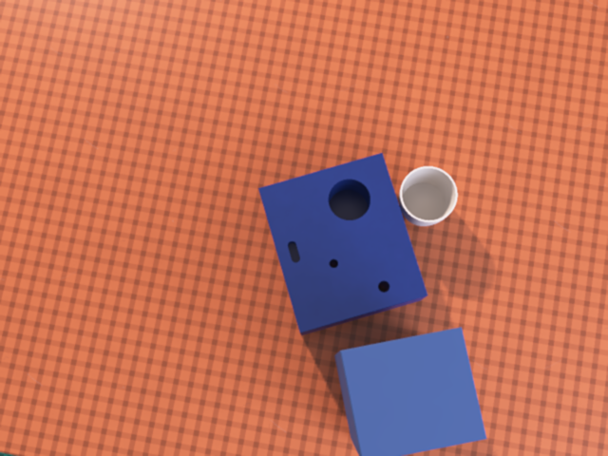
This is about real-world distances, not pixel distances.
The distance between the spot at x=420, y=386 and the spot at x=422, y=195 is 29.3 centimetres.
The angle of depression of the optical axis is 80°.
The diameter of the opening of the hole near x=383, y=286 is 1.2 centimetres.
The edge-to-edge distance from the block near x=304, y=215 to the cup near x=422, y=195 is 0.4 centimetres.
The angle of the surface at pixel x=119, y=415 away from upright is 90°.
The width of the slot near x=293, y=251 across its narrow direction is 0.9 centimetres.
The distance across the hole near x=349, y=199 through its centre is 4.3 centimetres.
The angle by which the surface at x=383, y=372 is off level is 0°.
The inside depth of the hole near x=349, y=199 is 4.9 centimetres.
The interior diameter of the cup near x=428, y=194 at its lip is 5.5 centimetres.
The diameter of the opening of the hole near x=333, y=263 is 0.9 centimetres.
